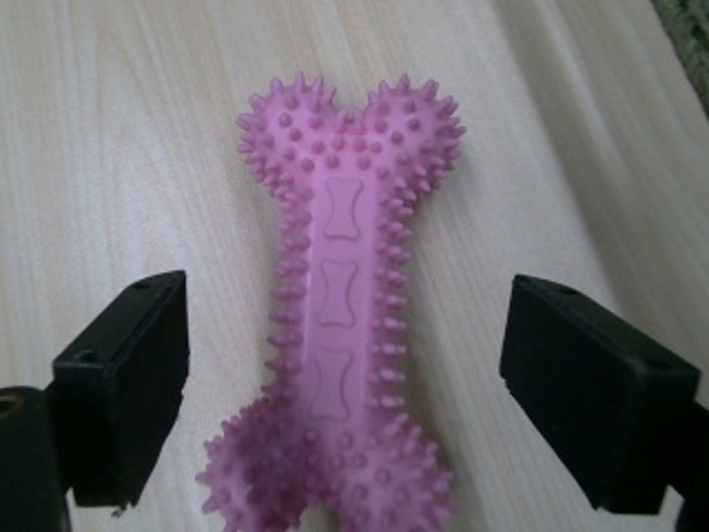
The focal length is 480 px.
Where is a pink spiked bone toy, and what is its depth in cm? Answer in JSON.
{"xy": [326, 444], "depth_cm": 10.7}
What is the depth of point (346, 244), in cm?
11.6
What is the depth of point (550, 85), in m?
0.146
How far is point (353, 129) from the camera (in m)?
0.122
